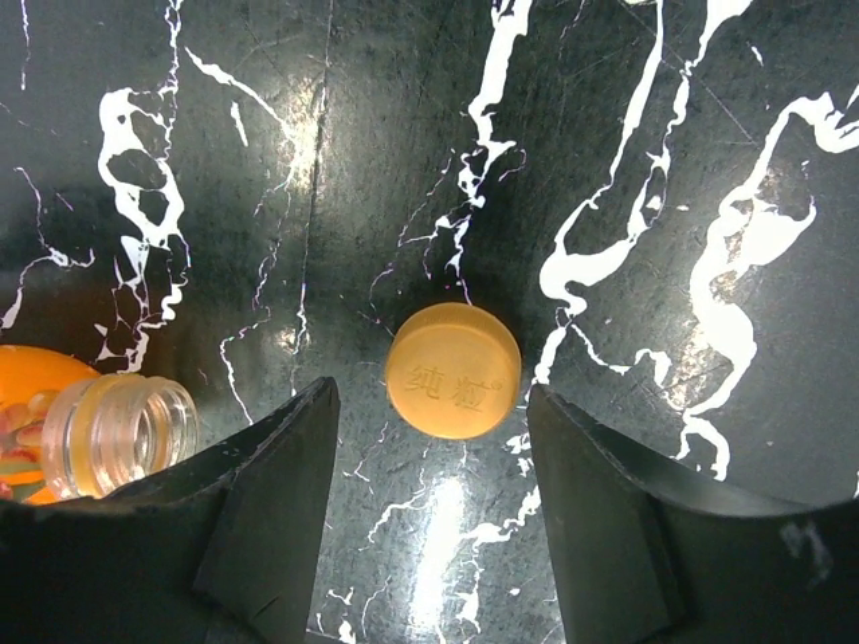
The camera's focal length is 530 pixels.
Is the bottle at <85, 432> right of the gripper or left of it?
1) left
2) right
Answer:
1
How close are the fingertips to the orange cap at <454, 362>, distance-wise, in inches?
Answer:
0.6 inches
